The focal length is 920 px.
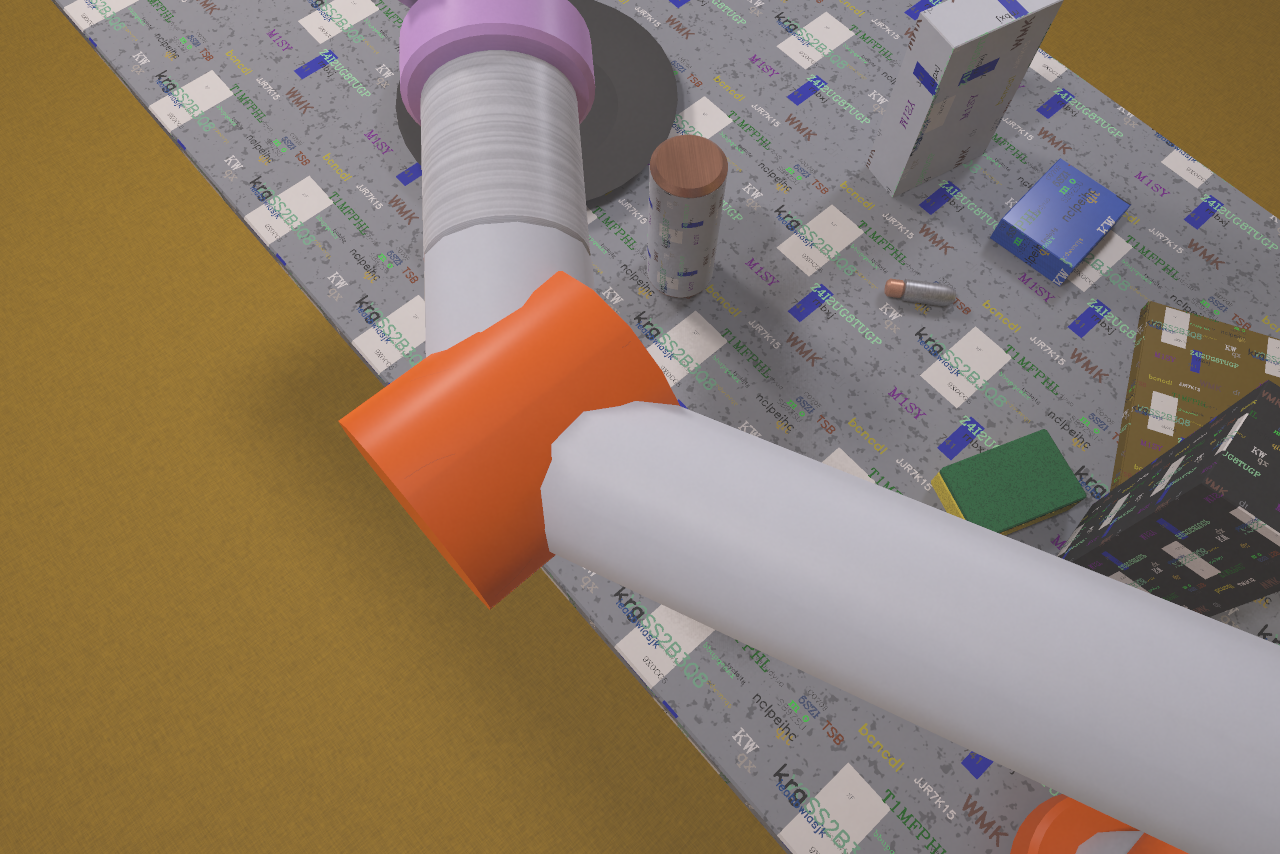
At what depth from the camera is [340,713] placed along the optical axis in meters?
1.218

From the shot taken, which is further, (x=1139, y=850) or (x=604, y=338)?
(x=1139, y=850)

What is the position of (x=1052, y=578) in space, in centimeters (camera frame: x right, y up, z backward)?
(11.8, -4.3, -26.4)

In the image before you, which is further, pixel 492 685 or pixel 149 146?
pixel 149 146

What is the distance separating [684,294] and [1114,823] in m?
0.455

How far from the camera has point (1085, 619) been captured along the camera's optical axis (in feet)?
0.831

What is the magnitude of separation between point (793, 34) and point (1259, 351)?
0.472 metres

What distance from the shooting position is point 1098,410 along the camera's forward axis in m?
0.696

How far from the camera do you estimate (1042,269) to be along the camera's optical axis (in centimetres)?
74.0

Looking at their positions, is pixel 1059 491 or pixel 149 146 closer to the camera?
pixel 1059 491

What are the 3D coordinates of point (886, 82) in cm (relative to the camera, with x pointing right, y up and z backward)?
(22.1, 30.8, -82.5)

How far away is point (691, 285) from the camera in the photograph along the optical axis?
2.340 feet

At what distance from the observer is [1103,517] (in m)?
0.602

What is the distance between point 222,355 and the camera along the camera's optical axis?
1.430 metres

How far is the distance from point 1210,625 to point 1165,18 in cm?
188.6

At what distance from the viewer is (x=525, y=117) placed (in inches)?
13.55

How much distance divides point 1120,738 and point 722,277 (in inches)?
21.26

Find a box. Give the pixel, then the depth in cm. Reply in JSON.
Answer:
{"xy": [1197, 515], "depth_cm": 47.7}
